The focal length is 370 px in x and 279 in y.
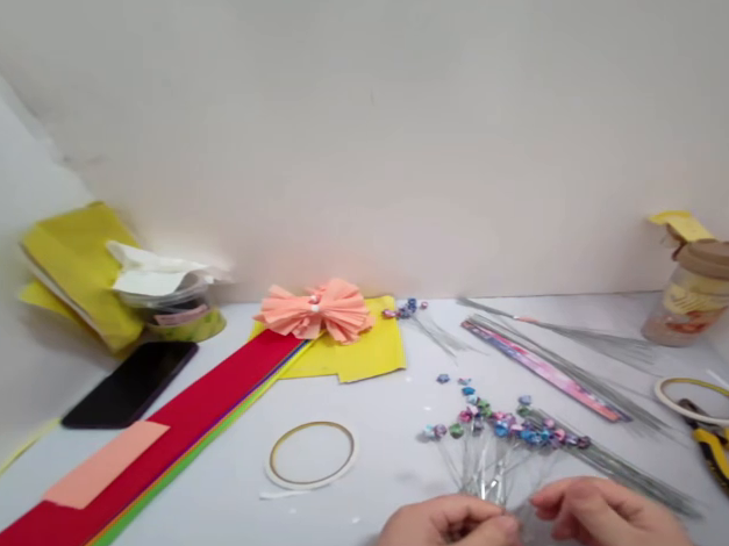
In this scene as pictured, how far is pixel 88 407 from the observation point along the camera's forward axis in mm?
444

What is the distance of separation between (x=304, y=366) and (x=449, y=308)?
0.246 metres

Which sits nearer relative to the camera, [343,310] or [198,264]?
[343,310]

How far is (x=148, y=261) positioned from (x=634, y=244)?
29.24 inches

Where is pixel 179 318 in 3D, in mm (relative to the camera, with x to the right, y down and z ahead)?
(-242, 87, 535)

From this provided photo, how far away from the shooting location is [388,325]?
0.524 m

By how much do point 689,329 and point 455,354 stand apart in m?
0.299

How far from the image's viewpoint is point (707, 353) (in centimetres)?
39.4

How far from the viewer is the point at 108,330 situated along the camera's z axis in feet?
1.572

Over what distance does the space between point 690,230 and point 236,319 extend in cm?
64.9

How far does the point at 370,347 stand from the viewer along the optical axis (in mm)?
484

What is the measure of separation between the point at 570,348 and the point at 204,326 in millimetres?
511

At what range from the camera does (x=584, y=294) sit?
0.567 m

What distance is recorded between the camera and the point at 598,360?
40.8cm

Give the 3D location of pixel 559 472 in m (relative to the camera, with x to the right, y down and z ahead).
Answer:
(0.178, 0.244, 0.278)

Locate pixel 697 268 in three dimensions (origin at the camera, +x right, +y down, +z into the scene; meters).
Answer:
(0.376, -0.010, 0.363)

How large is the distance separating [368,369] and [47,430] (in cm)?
34.2

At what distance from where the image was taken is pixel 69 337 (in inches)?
17.36

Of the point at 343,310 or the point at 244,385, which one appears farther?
the point at 343,310

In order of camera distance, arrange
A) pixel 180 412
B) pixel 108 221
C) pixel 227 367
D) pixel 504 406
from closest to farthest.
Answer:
1. pixel 504 406
2. pixel 180 412
3. pixel 227 367
4. pixel 108 221

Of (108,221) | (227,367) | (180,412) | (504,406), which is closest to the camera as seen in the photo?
(504,406)

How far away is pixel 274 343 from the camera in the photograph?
497mm

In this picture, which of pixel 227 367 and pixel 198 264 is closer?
pixel 227 367
